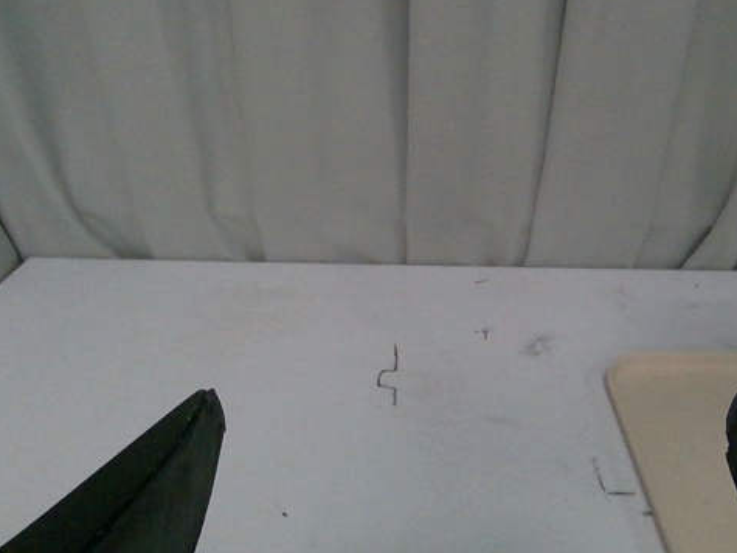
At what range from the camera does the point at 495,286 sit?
0.594 meters

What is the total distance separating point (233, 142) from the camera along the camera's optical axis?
0.557 m

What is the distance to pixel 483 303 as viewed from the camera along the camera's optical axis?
0.569 metres

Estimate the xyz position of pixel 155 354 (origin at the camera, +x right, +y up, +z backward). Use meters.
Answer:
(-0.176, -0.065, -0.526)

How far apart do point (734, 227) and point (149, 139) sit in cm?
54.4

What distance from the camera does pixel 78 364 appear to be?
522mm

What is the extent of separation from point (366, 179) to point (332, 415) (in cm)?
21.9

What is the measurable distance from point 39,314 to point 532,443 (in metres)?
0.451

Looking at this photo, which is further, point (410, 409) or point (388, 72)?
point (388, 72)

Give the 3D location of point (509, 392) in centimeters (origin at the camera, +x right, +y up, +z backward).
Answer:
(10.9, -8.9, -47.2)

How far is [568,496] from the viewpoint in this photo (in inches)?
15.32

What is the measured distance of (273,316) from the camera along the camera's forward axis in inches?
22.25

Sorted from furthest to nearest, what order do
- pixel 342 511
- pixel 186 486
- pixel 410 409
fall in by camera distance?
pixel 410 409 → pixel 342 511 → pixel 186 486

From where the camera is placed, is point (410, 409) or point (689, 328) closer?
point (410, 409)

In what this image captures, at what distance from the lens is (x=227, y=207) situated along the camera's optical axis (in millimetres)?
602

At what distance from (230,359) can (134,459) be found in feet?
1.461

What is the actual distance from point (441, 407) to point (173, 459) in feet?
1.286

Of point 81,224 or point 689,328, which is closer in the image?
point 689,328

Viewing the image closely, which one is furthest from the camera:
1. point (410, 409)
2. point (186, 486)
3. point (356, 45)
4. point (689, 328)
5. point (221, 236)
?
point (221, 236)

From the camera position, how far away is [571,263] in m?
0.608

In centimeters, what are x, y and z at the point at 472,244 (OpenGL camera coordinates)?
(10.3, 3.1, -60.5)

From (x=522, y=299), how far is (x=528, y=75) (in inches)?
7.97

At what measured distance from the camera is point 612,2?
0.448m
